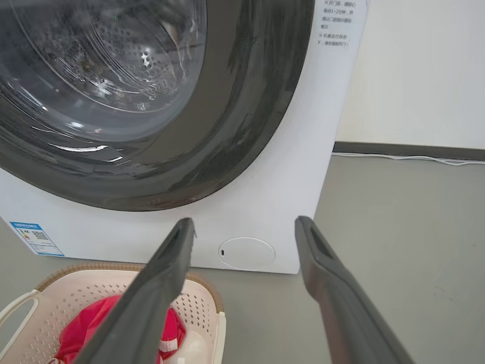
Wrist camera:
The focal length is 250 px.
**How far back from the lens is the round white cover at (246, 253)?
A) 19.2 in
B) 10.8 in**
A

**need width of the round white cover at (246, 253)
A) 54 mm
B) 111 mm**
B

